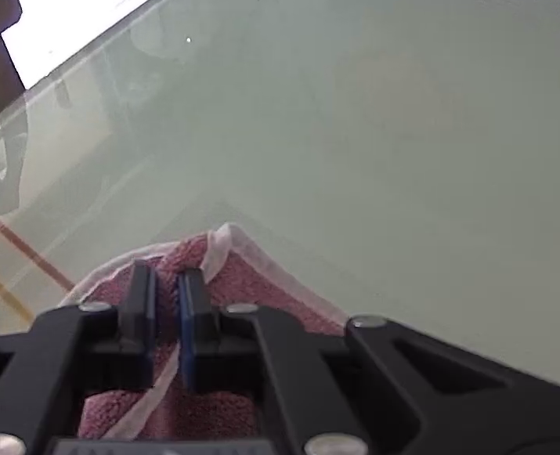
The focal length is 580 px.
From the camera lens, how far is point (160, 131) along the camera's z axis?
0.830 ft

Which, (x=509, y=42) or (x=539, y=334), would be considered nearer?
(x=539, y=334)

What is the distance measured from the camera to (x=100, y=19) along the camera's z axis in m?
1.14

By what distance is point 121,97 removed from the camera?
267mm

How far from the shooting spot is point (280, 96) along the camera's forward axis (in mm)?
264

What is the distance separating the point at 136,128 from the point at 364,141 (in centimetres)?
10.1

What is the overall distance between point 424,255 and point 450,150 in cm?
5.6

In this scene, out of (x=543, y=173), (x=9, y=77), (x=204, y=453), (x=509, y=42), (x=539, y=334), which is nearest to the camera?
(x=204, y=453)

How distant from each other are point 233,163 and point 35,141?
0.10m

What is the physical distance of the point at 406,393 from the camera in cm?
7.2

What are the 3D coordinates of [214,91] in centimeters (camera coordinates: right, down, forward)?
(-3.0, -6.4, 26.8)

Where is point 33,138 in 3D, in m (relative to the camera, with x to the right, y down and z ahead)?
(-0.115, -0.041, 0.252)

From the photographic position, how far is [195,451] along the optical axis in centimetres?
5.9

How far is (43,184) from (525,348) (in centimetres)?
20.2

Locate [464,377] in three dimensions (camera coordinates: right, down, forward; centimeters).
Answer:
(2.7, 2.2, 7.9)

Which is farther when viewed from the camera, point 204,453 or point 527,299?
point 527,299

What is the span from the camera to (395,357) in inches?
3.22

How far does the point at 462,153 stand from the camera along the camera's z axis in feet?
0.79

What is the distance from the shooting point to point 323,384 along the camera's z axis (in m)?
0.07

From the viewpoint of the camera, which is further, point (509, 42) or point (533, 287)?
point (509, 42)

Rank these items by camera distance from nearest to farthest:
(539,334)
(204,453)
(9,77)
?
(204,453) < (539,334) < (9,77)

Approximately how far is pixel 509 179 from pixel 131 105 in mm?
174

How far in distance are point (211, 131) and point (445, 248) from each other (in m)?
0.11
